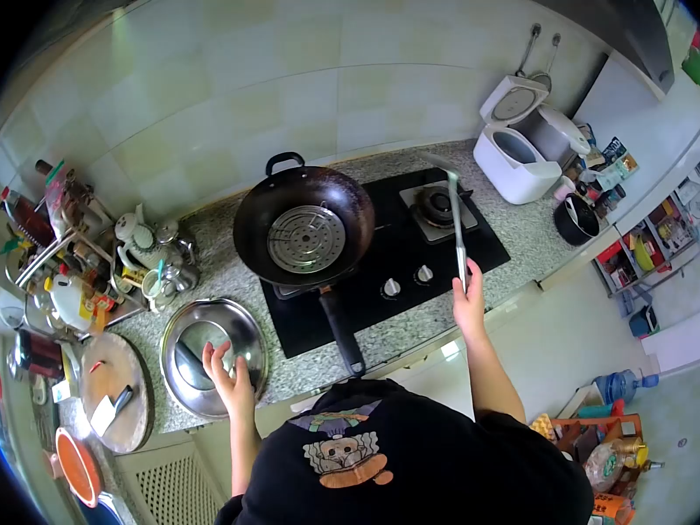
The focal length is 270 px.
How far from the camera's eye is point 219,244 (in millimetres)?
711

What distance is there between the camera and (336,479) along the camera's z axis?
18.4cm

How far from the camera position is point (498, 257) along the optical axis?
738 millimetres

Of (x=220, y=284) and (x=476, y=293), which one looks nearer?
(x=476, y=293)

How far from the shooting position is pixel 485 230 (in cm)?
77.4

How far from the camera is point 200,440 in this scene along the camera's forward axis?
3.405ft

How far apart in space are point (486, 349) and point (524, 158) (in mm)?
739

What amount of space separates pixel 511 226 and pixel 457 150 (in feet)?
1.224

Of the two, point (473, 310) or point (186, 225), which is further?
point (186, 225)

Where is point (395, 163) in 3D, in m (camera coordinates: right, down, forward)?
(0.151, -0.335, 0.858)

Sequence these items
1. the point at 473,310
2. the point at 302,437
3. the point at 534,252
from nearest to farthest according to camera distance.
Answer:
the point at 302,437, the point at 473,310, the point at 534,252

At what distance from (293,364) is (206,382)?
0.217 meters

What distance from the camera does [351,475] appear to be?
0.188 meters

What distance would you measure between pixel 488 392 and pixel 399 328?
0.977 ft

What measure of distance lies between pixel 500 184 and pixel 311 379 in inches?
32.35

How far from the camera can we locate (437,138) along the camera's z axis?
879 mm

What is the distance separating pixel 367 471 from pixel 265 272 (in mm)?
417

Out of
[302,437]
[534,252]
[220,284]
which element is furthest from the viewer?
[534,252]

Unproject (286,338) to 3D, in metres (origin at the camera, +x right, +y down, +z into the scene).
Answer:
(-0.152, 0.178, 0.609)

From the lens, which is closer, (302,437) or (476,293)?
(302,437)

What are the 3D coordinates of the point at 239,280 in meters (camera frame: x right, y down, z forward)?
(-0.295, 0.046, 0.672)

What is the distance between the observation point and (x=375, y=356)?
604 mm

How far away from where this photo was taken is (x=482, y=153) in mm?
799
